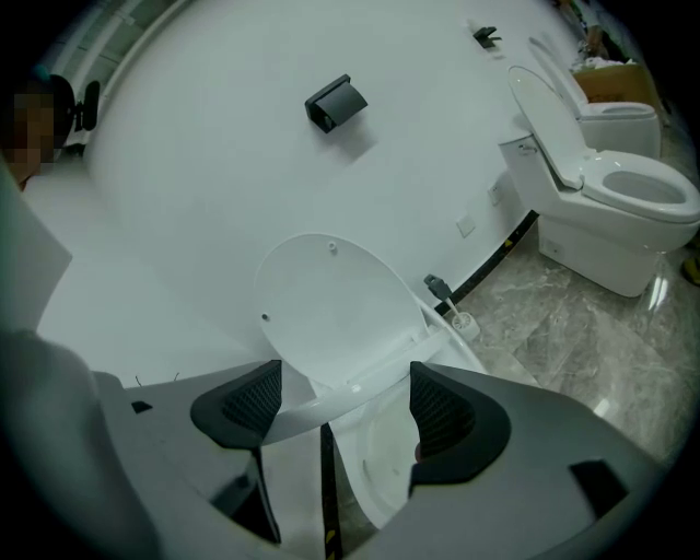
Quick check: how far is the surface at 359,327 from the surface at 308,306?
13.0 cm
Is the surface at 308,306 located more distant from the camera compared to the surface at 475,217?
no
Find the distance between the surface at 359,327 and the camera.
38.7 cm
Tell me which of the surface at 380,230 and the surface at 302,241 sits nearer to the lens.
the surface at 302,241
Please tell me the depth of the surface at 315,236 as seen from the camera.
33.2 cm
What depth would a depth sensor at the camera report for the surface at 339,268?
35.1 cm
